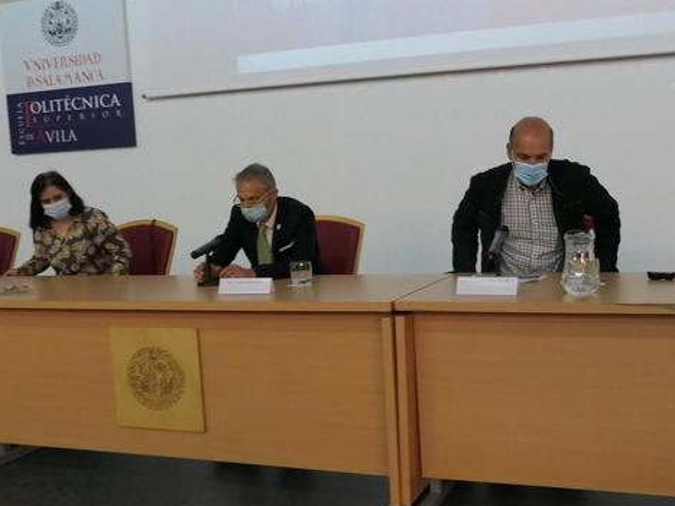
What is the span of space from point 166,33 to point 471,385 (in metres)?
3.00

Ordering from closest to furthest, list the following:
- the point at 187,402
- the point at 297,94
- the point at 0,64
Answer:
the point at 187,402, the point at 297,94, the point at 0,64

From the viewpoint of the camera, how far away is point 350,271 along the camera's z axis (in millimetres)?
2627

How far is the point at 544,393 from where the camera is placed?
5.22ft

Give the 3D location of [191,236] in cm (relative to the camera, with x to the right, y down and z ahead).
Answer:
(-82, -9, 413)

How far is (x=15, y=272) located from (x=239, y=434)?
58.7 inches

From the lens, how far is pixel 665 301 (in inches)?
57.3

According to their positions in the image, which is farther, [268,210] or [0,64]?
[0,64]

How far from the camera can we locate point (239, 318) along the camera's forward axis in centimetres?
189

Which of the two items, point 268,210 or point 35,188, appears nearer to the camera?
point 268,210

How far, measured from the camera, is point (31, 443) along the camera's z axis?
2.23 m

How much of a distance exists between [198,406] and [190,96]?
2445mm

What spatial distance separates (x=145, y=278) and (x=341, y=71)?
62.0 inches

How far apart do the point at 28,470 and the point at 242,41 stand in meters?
2.34

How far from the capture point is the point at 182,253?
4.22m

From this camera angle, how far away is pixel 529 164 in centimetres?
213

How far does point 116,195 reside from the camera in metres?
4.31

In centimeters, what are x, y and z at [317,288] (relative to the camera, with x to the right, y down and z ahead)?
(-5, 10, 204)

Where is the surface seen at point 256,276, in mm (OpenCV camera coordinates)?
(-258, 77, 2332)

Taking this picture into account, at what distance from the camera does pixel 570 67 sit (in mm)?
3147

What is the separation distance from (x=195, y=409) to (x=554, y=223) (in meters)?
1.25

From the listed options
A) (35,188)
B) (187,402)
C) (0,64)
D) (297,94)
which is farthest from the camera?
(0,64)

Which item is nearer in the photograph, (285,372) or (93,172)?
(285,372)
